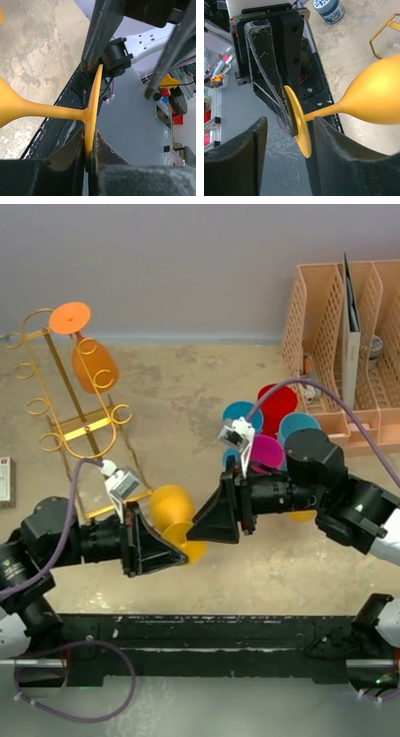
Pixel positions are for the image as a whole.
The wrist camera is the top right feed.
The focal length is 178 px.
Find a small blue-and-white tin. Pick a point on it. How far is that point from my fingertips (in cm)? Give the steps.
Where the fingertips would meet: at (290, 119), depth ≈ 15.0 cm
Small blue-and-white tin: at (328, 9), depth ≈ 47.2 cm
Ahead = object depth − fingertip depth = 47.2 − 15.0 = 32.2 cm
Right of the fingertips ≈ 9.8 cm
Down from the fingertips ≈ -26.1 cm
Total distance = √(ahead² + right² + down²) = √(32.2² + 9.8² + (-26.1)²) = 42.6 cm
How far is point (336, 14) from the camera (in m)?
0.490
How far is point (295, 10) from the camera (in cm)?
16.7
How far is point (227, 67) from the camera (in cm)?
83.6
